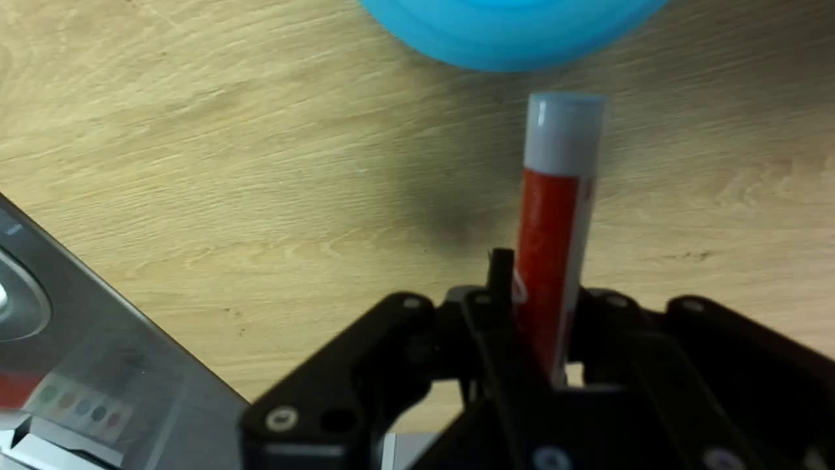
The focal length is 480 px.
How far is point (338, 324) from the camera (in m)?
0.371
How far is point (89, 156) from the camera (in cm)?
26.1
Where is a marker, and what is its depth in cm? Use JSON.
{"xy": [552, 228], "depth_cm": 12.0}
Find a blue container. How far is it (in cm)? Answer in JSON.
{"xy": [515, 38], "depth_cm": 13.0}
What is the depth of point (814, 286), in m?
0.311
